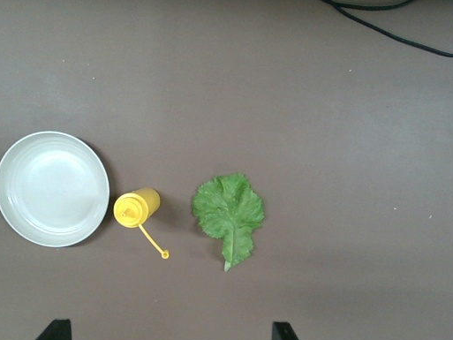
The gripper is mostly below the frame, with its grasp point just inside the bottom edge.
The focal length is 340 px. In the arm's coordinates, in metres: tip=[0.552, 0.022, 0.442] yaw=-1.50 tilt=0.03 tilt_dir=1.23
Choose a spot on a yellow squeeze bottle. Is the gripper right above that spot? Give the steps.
Yellow squeeze bottle: at (134, 207)
Going straight down, the gripper lands at: (196, 214)
Error right in the image ≈ -0.078 m
Error up in the image ≈ 0.028 m
Image right, in the arm's axes = (cos(yaw), sin(yaw)) = (cos(-1.50), sin(-1.50)) = (0.071, -0.997)
Image up, in the arm's axes = (-sin(yaw), cos(yaw)) = (0.997, 0.071)
Move = error right × image right + error up × image up = -0.078 × (0.071, -0.997) + 0.028 × (0.997, 0.071) = (0.022, 0.080) m
Target = tip + move = (0.552, 0.022) + (0.022, 0.080) = (0.574, 0.102) m
Distance to move = √(0.022² + 0.080²) = 0.083 m
Lined up (within 0.02 m)? 0.083 ≥ 0.02, so no
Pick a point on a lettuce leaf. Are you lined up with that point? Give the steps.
Lettuce leaf: at (229, 211)
Going straight down, the gripper lands at: (196, 214)
Error right in the image ≈ 0.055 m
Error up in the image ≈ 0.005 m
Image right, in the arm's axes = (cos(yaw), sin(yaw)) = (cos(-1.50), sin(-1.50)) = (0.071, -0.997)
Image up, in the arm's axes = (-sin(yaw), cos(yaw)) = (0.997, 0.071)
Move = error right × image right + error up × image up = 0.055 × (0.071, -0.997) + 0.005 × (0.997, 0.071) = (0.009, -0.054) m
Target = tip + move = (0.552, 0.022) + (0.009, -0.054) = (0.561, -0.032) m
Distance to move = √(0.009² + (-0.054)²) = 0.055 m
Lined up (within 0.02 m)? 0.055 ≥ 0.02, so no
